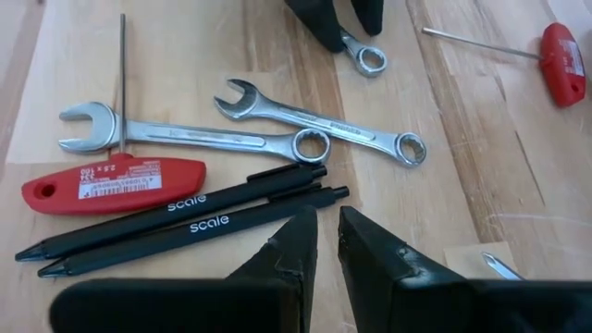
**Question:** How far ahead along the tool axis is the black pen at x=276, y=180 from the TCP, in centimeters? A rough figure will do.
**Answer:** 5cm

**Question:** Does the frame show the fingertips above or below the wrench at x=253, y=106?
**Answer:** Below

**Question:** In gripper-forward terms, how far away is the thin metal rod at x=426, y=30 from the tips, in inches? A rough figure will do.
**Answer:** 6in

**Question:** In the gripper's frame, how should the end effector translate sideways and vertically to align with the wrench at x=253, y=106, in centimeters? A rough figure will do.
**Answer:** Left 4cm; up 3cm

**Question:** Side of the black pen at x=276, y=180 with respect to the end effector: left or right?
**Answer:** Left

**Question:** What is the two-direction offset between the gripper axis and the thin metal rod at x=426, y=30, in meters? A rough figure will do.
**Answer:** Right 0.09m; up 0.07m

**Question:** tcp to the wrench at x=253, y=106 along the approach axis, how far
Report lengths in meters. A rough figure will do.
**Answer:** 0.08m

